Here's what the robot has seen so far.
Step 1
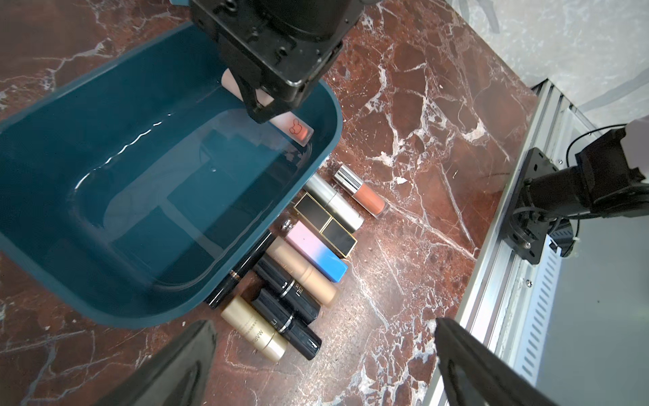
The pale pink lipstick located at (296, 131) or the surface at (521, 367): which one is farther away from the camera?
The surface at (521, 367) is further away.
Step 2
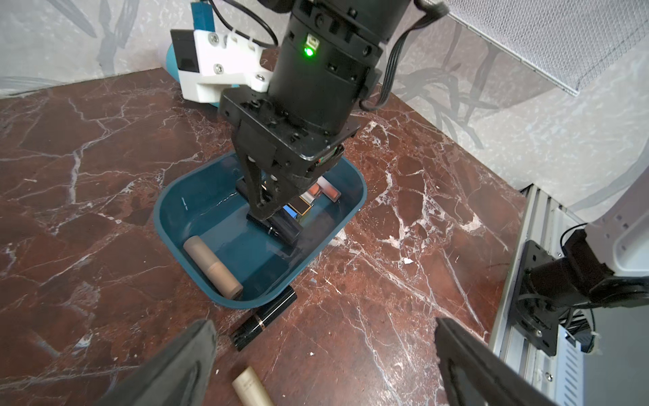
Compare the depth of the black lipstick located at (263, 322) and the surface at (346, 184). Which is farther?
Farther: the surface at (346, 184)
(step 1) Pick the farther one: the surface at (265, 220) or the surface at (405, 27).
I'd go with the surface at (405, 27).
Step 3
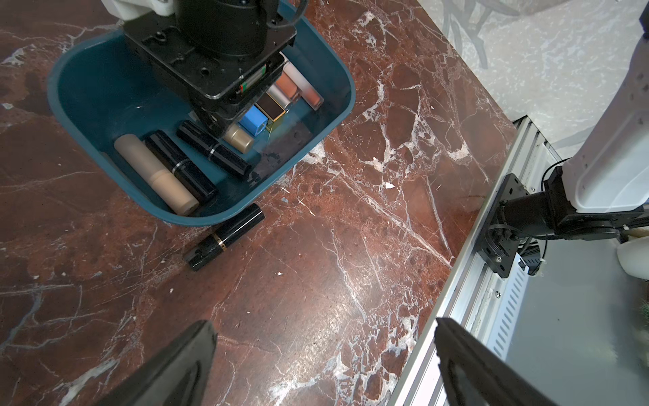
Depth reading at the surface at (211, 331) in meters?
About 0.095 metres from the camera.
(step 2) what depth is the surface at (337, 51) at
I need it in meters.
Somewhere near 0.119 metres.
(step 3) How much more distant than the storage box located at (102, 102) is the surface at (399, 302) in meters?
The surface at (399, 302) is 0.090 metres farther back.
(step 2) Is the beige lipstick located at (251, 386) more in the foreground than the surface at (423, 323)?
Yes.
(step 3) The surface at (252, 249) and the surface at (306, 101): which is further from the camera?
The surface at (306, 101).
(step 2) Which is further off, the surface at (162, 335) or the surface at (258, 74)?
That would be the surface at (162, 335).
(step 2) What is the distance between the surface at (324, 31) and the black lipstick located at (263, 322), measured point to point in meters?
Estimated: 0.251 metres.
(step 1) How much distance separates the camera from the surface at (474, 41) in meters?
Estimated at 0.462 metres.
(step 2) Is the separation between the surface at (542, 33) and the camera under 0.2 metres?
No.
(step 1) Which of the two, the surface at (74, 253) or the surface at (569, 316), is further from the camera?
The surface at (569, 316) is further away.
